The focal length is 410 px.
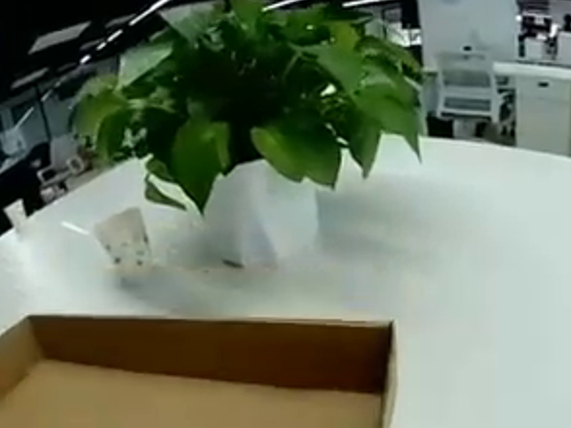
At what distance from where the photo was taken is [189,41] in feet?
0.999

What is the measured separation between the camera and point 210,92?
1.215ft

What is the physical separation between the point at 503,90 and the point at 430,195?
101.88 inches

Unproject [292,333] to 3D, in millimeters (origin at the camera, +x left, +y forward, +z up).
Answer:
(-3, 203, -61)

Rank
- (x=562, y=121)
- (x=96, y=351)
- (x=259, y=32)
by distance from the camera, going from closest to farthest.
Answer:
1. (x=96, y=351)
2. (x=259, y=32)
3. (x=562, y=121)

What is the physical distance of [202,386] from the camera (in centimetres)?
22.7

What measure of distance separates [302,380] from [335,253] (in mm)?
267

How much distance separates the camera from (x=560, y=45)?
3.947 meters

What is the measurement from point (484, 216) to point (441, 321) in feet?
0.734

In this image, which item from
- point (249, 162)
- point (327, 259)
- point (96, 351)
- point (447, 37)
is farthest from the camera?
point (447, 37)

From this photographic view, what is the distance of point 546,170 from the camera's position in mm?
610

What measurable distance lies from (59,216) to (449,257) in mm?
1040

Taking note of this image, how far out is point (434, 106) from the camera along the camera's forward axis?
2.941 metres

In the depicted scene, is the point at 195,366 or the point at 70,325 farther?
the point at 70,325

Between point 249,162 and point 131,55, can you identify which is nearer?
point 131,55

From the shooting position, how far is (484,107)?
265.9cm

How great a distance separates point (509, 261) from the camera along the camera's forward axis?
14.91 inches

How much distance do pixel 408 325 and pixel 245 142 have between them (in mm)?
225

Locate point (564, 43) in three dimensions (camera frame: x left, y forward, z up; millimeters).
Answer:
(-3171, 3910, 2338)

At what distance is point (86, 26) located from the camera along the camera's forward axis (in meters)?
4.888

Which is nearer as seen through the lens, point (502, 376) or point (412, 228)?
point (502, 376)

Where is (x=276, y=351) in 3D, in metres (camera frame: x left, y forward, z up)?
(0.006, 0.209, -0.072)

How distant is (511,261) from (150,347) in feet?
1.150
